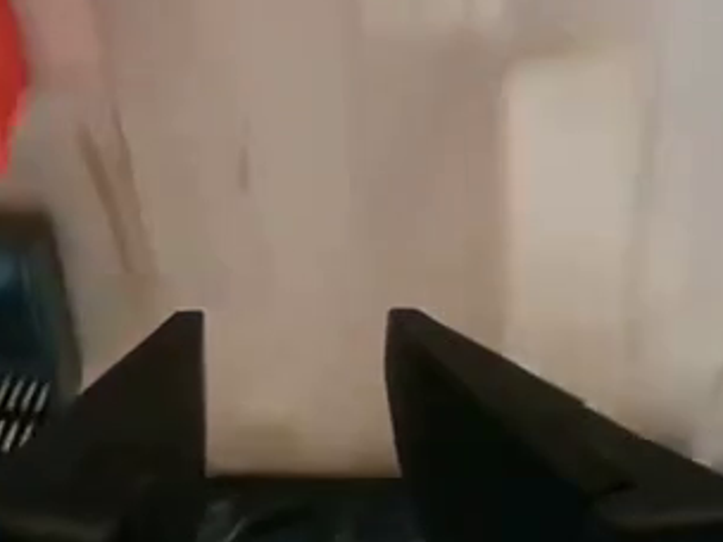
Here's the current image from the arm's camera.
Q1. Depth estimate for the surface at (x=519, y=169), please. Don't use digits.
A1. Twenty-nine centimetres.

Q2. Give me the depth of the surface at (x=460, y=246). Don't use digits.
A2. Thirty-one centimetres.

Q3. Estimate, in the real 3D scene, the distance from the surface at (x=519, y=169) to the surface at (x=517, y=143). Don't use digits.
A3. One centimetre.

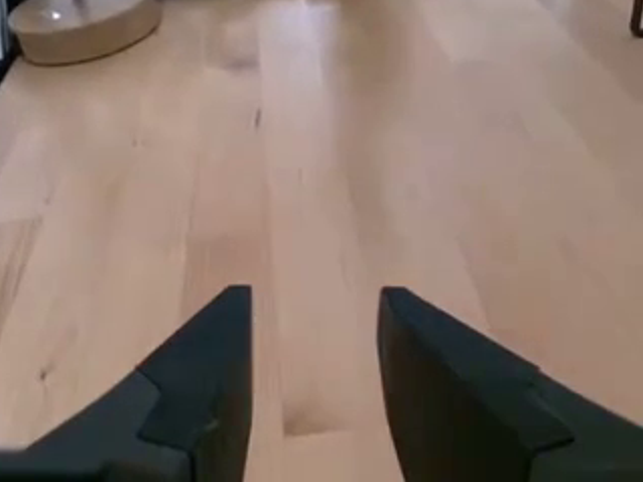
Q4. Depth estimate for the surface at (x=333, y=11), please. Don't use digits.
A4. Fifty-seven centimetres.

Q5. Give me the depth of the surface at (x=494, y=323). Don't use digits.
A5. Thirty centimetres.

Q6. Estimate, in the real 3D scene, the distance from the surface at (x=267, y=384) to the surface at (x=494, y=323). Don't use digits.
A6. Ten centimetres.

